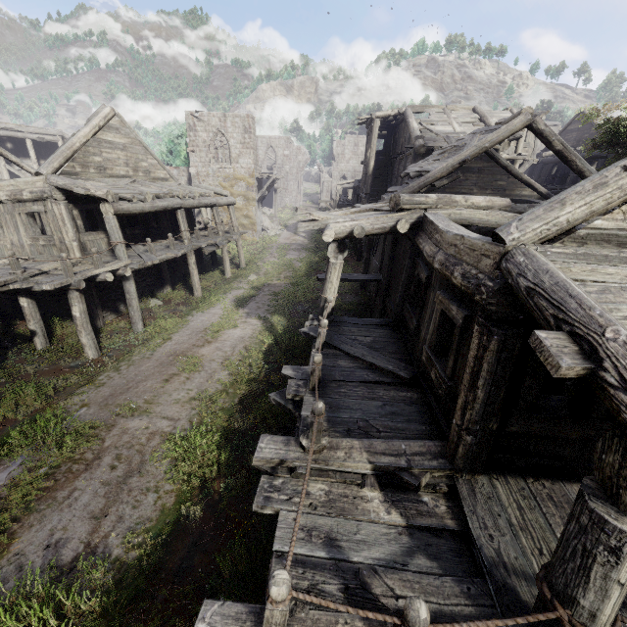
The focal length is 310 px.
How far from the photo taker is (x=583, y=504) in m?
2.34

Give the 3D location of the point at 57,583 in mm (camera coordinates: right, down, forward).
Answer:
(-3566, 3757, 4363)

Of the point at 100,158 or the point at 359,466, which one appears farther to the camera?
the point at 100,158

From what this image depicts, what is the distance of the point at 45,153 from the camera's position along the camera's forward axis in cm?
3033

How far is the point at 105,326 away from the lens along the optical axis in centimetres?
1341

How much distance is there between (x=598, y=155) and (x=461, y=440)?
96.1 ft

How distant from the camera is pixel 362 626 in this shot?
2.93 metres

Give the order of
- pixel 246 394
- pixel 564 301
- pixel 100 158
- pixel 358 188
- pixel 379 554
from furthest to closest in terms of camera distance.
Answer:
pixel 358 188
pixel 100 158
pixel 246 394
pixel 379 554
pixel 564 301

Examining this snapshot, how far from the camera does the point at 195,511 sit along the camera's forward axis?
5863 mm

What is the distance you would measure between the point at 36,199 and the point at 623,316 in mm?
16689

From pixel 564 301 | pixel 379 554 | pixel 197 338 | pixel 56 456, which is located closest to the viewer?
pixel 564 301

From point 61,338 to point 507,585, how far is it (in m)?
15.3

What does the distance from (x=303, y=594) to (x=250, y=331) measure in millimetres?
10624

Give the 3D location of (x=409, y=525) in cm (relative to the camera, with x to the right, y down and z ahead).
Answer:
(121, 269, 397)

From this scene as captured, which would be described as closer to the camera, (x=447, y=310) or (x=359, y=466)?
(x=359, y=466)

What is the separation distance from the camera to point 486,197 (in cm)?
949

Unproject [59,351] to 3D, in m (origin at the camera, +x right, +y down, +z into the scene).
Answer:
(-9.19, 1.36, 11.34)

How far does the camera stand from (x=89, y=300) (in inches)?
510

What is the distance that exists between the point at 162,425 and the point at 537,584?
298 inches

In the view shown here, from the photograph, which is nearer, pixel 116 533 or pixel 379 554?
pixel 379 554

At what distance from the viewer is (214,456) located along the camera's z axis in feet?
22.7

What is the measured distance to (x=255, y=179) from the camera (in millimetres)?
30891

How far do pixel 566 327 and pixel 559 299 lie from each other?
0.32 metres
